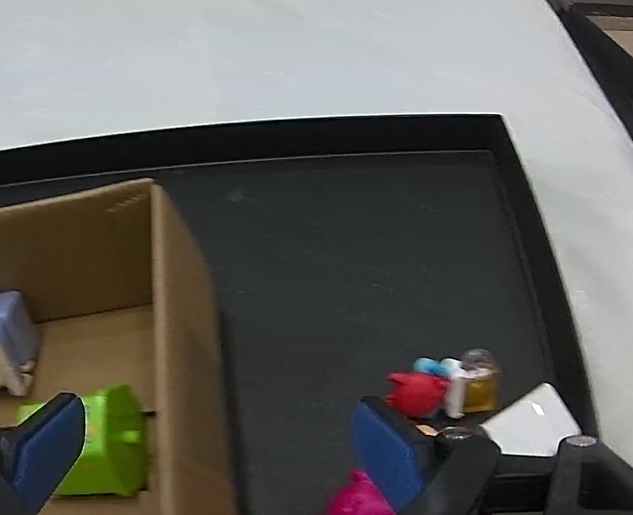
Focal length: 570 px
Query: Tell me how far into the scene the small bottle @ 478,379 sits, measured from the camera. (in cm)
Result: It's roughly 28.0 centimetres from the lens.
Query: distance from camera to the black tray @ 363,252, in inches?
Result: 13.9 inches, roughly.
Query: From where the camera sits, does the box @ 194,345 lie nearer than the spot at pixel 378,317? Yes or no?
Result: yes
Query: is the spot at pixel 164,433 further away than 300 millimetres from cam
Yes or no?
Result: no
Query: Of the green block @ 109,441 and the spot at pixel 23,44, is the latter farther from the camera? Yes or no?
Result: yes
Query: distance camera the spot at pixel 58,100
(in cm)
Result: I'd estimate 46.4 centimetres.
